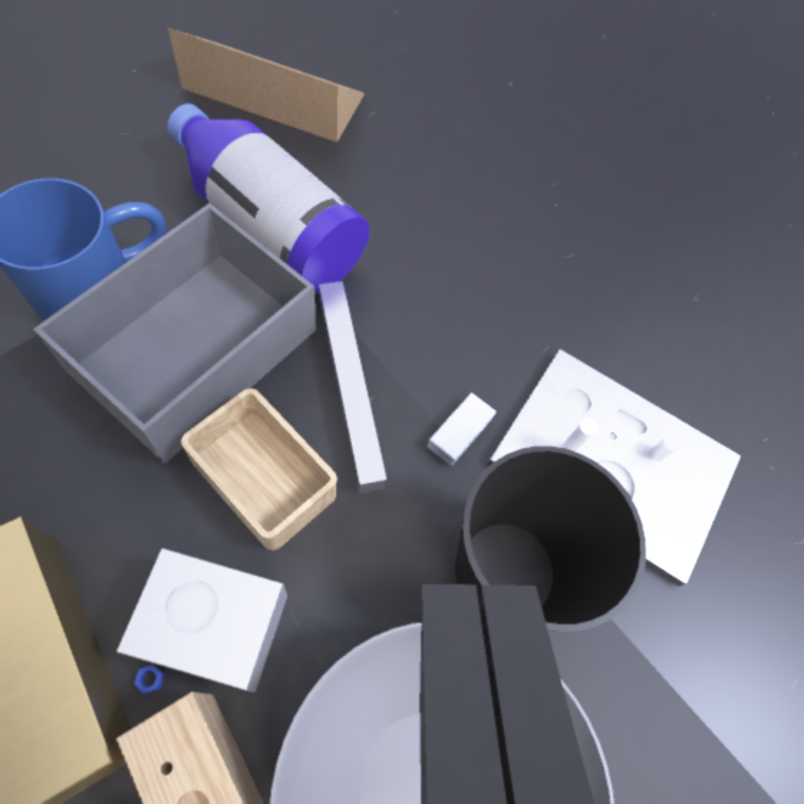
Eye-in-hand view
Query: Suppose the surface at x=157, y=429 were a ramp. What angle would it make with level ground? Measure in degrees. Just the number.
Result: 89
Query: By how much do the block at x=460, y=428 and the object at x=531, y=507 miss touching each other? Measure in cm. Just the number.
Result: 4.1
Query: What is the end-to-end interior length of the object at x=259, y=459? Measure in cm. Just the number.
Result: 7.7
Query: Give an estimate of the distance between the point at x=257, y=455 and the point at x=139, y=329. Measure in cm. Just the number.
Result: 12.7
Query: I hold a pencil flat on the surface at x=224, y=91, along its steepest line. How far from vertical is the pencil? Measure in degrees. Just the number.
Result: 0
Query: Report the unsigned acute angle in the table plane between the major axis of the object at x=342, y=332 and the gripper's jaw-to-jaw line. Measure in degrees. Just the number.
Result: 76
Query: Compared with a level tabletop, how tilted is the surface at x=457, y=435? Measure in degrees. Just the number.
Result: 0
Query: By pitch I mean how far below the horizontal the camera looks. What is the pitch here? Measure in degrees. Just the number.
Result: 64
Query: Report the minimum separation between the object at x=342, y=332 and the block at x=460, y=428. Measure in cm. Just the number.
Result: 3.5
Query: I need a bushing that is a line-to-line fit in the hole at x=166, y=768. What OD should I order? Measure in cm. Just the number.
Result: 0.5
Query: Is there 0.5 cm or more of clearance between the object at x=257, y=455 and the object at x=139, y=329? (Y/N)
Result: Y
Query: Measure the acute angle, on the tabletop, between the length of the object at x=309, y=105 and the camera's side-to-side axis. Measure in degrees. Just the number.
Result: 20
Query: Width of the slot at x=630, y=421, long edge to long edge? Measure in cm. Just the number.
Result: 1.1
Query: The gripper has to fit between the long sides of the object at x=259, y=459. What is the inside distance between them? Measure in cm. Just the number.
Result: 4.9
